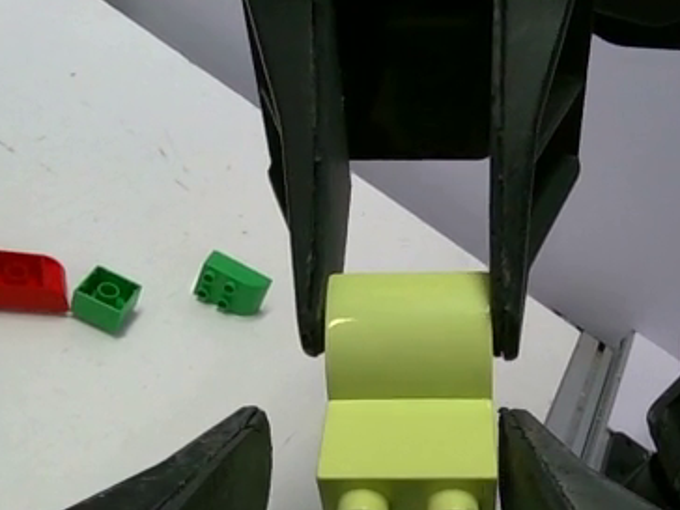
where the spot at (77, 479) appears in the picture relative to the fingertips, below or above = below
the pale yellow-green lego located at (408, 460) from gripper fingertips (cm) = 2.8
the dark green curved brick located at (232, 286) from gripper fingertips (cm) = 40.0
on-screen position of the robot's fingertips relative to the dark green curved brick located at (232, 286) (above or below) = below
